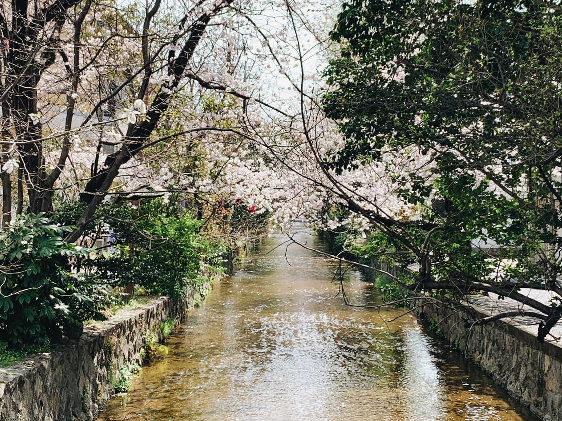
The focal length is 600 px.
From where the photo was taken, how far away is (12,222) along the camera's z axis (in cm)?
724

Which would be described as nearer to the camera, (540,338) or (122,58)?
(540,338)

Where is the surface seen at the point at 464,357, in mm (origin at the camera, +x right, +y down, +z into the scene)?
(3374, 2693, 11011)

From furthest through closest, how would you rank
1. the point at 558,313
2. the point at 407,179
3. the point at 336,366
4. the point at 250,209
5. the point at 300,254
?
the point at 300,254 → the point at 250,209 → the point at 336,366 → the point at 407,179 → the point at 558,313

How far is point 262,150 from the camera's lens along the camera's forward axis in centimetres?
903

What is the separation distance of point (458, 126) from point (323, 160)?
1667mm

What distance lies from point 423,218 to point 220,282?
45.5ft

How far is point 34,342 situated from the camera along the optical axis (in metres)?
6.74

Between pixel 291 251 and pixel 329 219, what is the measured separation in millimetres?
18049

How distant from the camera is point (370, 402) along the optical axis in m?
8.41

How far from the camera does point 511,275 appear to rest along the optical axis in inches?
268

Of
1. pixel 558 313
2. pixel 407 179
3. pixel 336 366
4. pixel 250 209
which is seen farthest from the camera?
pixel 250 209

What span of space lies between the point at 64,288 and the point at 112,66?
4638 millimetres

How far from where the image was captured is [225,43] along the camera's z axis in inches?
437

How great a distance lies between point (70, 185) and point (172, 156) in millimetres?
3572

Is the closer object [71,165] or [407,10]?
[407,10]

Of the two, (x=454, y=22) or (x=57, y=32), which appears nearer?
(x=454, y=22)

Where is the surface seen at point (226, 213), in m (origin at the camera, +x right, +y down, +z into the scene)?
(-1.63, 0.09, 17.99)

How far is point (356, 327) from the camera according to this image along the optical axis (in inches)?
538

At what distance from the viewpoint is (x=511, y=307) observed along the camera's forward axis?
10.3 m

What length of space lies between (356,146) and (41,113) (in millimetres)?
3838

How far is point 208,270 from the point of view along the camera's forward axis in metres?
19.5

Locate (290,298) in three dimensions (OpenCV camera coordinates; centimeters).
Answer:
(29, 263, 1798)
